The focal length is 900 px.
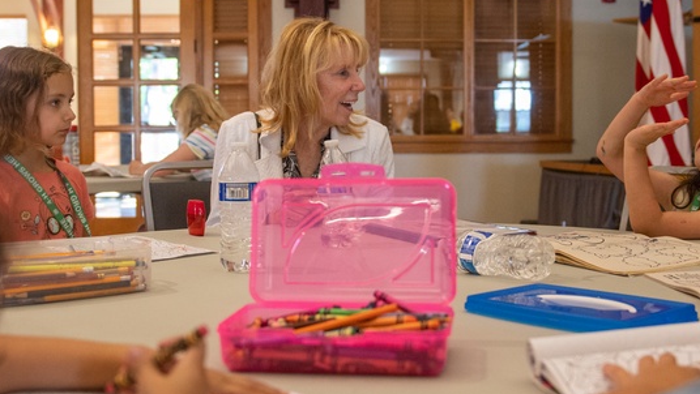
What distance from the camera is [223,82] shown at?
6289 mm

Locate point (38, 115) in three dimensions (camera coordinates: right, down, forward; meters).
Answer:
(-0.81, -0.21, 2.37)

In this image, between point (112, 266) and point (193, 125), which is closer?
point (112, 266)

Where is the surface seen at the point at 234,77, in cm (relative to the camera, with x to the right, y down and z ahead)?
(-80, -82, 630)

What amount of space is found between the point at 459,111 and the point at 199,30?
6.18 feet

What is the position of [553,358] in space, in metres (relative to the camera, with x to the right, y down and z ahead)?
(0.19, 0.15, 0.83)

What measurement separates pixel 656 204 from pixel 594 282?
29.9 inches

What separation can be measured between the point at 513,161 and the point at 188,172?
3.34m

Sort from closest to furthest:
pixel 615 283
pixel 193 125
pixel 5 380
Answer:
pixel 5 380 → pixel 615 283 → pixel 193 125

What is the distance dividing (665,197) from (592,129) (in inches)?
157

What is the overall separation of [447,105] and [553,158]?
86cm

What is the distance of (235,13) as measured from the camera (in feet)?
20.7

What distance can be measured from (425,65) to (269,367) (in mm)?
5616

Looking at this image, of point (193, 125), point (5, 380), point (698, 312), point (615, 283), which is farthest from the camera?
point (193, 125)

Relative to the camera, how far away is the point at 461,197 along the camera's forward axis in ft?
20.8

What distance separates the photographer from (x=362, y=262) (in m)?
1.26

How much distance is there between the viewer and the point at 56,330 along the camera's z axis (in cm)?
108

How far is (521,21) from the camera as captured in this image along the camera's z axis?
252 inches

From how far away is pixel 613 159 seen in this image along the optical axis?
2.33 m

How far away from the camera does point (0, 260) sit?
797mm

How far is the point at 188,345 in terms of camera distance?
2.27 ft

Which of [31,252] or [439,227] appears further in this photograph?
[31,252]

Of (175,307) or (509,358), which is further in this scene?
(175,307)
